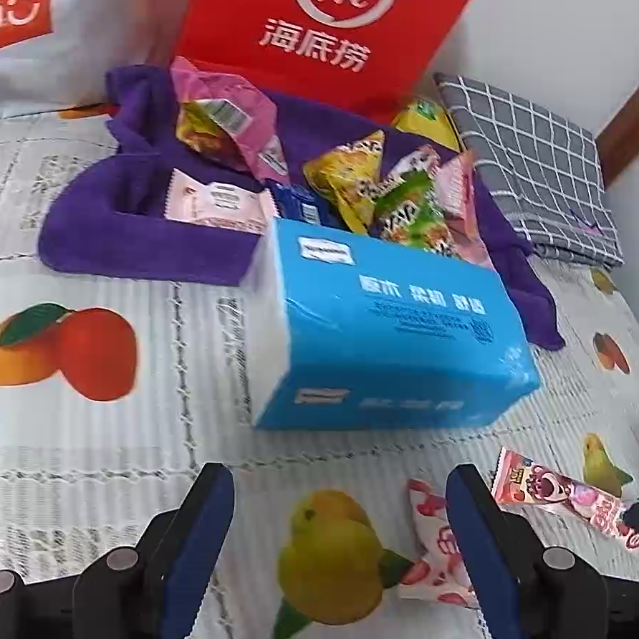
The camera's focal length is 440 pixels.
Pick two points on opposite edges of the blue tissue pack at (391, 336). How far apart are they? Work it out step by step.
Physical size ≈ 9.7 cm
Edge pixels: (391, 243), (391, 427)
Apparent size = 427 - 243 = 184 px
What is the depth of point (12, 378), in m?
0.162
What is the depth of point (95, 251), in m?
0.198
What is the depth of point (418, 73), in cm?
35.4
